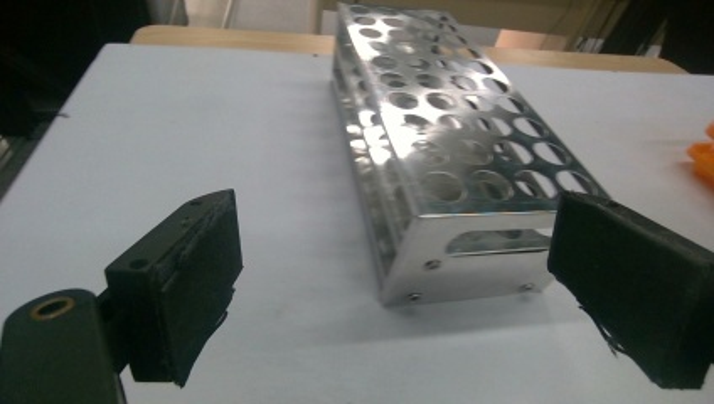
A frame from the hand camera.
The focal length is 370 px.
Let me know the depth of the spot at 138,266. (Unit: inches) about 2.4 inches
Could you estimate how much farther the spot at 54,221 is from the camera than the spot at 620,243? (Unit: inches) about 5.0 inches
What distance is there between the spot at 138,266 and the spot at 506,214? (Unit: inches) about 5.4 inches
Find the distance between the spot at 620,243 and the spot at 54,221. (Unit: inches) about 10.3 inches
From where this photo was taken, how far away is the spot at 98,160? (Unit: inches) about 9.6 inches
how far is it the spot at 98,160 to the spot at 570,81
(Unit: inches) about 19.3 inches
